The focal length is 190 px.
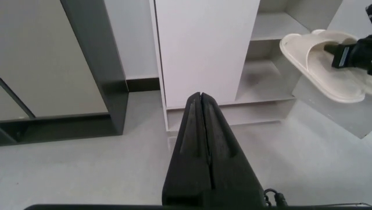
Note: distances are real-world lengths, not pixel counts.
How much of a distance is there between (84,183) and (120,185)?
4.86 inches

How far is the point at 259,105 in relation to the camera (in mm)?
851

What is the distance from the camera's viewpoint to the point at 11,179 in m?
0.65

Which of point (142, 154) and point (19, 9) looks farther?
point (142, 154)

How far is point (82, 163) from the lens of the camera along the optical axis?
27.38 inches

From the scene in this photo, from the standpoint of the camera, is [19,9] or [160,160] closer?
[19,9]

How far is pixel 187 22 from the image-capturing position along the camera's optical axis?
0.48 m

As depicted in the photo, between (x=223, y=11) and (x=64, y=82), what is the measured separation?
0.49 m

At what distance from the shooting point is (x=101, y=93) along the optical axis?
61.2 centimetres

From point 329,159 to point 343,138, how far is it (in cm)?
14.5

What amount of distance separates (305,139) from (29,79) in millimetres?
993

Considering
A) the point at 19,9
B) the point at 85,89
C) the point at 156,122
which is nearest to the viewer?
the point at 19,9

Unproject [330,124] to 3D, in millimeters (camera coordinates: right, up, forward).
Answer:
(640, -74, 824)

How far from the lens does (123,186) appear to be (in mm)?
636

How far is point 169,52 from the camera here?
530 mm

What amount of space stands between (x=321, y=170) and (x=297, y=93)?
0.29 meters

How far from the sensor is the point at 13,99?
58.1cm

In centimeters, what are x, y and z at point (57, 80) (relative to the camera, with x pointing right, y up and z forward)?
(-37.7, 8.0, 55.3)

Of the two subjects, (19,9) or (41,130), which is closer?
(19,9)

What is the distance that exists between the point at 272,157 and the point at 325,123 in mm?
329

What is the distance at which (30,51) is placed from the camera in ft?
1.58

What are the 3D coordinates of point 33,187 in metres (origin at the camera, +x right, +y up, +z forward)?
(-0.514, -0.267, 0.635)

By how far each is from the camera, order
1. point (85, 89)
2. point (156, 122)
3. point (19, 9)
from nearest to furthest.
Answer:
point (19, 9), point (85, 89), point (156, 122)
